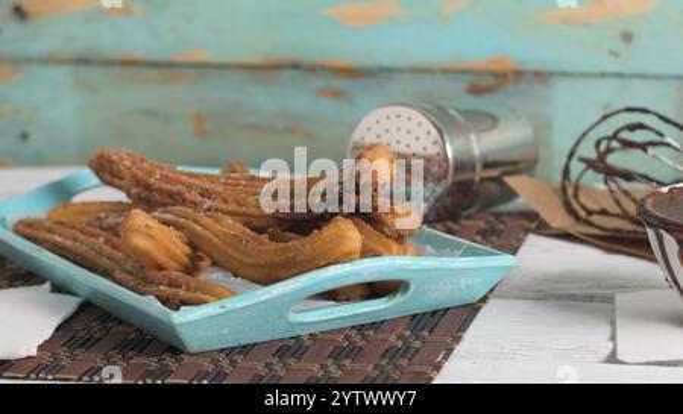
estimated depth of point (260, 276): 1008 mm
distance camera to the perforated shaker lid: 1248 mm
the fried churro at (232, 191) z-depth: 1080 mm
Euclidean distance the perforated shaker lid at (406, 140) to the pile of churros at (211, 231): 255 mm
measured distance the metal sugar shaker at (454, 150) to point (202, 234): 260 mm
